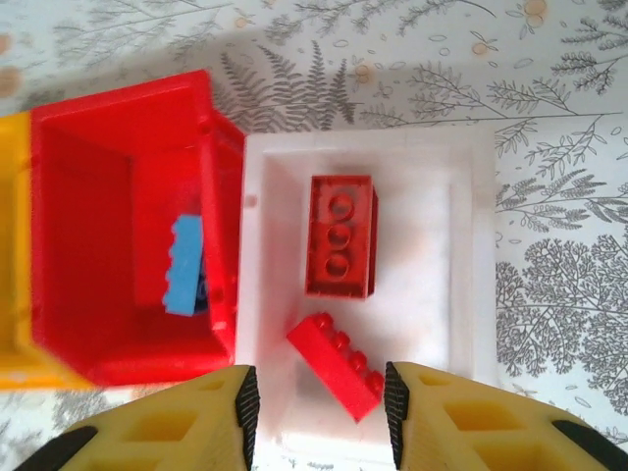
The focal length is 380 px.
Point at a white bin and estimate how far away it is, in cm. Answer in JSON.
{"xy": [428, 314], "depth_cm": 24.4}
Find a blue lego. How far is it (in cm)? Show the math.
Position in the image: (186, 294)
Edge pixels: (185, 215), (185, 315)
Span in pixels = 315 - 215 = 100 px
Physical span ≈ 6.5 cm
Distance = focal length × physical span / span in pixels = 380 × 6.5 / 100 = 24.7 cm
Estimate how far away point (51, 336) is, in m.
0.22
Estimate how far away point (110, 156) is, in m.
0.28
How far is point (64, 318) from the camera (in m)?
0.23
